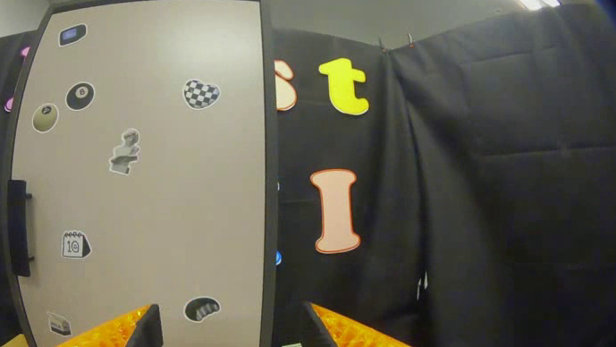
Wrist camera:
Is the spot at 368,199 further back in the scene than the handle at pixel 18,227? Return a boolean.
true
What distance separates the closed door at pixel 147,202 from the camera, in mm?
305
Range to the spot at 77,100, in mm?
284
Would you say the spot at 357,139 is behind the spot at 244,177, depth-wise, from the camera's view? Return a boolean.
true
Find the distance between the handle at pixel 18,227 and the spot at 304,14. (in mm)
1512
